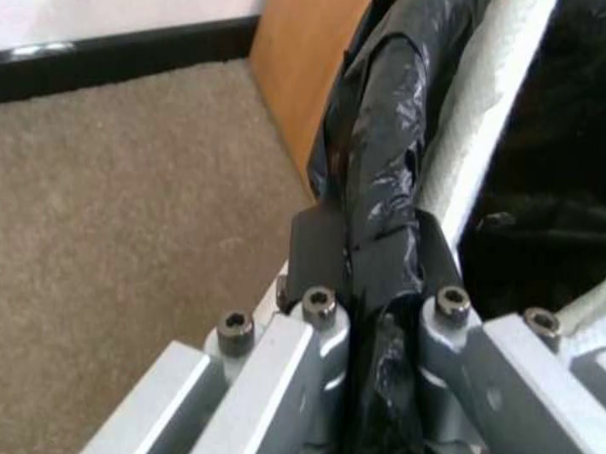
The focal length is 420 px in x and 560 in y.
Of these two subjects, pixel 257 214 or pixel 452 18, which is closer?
pixel 452 18

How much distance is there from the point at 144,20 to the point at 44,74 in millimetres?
112

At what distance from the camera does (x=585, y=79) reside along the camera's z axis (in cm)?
16.4

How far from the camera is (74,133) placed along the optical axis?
1.522 ft

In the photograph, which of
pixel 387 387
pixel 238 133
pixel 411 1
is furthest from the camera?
pixel 238 133

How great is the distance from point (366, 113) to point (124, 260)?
39.3 centimetres

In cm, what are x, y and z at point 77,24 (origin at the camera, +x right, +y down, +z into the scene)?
(-23.5, -15.9, 43.4)

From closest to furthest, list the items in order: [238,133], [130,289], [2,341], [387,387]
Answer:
[387,387] < [2,341] < [130,289] < [238,133]

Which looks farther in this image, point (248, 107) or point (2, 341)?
point (248, 107)

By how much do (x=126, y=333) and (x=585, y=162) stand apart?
39.8cm

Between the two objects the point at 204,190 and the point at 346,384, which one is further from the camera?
the point at 204,190

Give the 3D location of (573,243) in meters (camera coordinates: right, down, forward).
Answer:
(0.130, 0.006, 0.195)

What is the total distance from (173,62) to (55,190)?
18.7cm

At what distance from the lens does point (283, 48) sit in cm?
53.6

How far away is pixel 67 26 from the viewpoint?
42.9cm

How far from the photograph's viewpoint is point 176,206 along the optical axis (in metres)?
0.487

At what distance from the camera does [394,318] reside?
0.296ft

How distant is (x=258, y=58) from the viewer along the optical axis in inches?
23.01

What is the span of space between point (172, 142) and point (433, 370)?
47.5 centimetres

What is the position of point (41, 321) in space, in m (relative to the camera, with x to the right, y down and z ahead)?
(-0.241, 0.065, 0.394)

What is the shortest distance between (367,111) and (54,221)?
415mm

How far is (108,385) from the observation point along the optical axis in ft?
1.311

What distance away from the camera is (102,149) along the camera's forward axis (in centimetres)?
47.2
